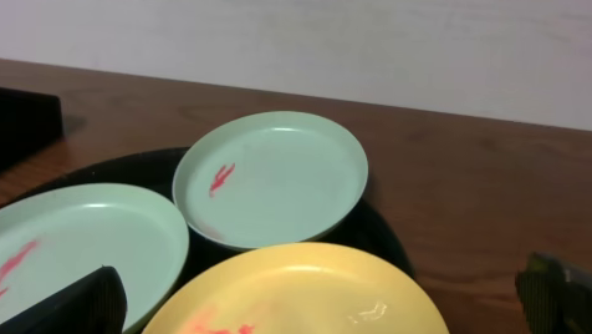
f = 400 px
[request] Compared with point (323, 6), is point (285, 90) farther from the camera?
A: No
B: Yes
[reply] B
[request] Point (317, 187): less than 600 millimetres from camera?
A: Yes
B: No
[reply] A
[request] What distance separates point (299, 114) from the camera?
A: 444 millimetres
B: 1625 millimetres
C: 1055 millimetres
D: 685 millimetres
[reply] A
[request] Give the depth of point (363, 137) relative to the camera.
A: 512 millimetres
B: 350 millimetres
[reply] A
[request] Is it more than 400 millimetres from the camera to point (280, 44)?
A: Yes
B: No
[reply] A
